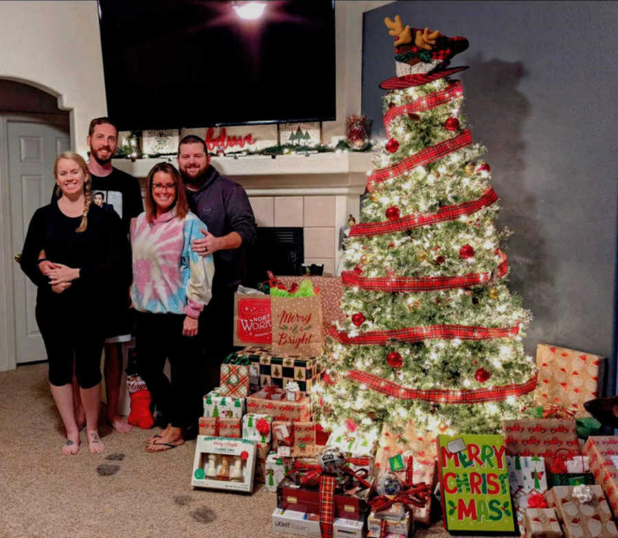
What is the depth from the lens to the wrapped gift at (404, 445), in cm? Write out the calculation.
Opposite edges: (376, 446), (436, 446)
Actual span across the line of sight ≈ 26.0 cm
Apparent span = 436 - 376 = 60 px
Focal length ≈ 640 px
Distance from the camera = focal length · actual span / apparent span = 640 · 26.0 / 60 = 277.3 cm
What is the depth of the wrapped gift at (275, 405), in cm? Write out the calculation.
Opposite edges: (246, 402), (310, 408)
Actual span across the line of sight ≈ 29.5 cm
Apparent span = √((310 - 246)² + (408 - 402)²) = 64 px
Distance from the camera = focal length · actual span / apparent span = 640 · 29.5 / 64 = 295.0 cm
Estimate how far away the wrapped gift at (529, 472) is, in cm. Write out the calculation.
Opposite edges: (508, 474), (546, 474)
Actual span across the line of sight ≈ 15.4 cm
Apparent span = 546 - 508 = 38 px
Distance from the camera = focal length · actual span / apparent span = 640 · 15.4 / 38 = 259.4 cm
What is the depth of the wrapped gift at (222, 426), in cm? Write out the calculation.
Opposite edges: (198, 426), (241, 428)
Actual span across the line of sight ≈ 19.5 cm
Apparent span = √((241 - 198)² + (428 - 426)²) = 43 px
Distance from the camera = focal length · actual span / apparent span = 640 · 19.5 / 43 = 290.2 cm
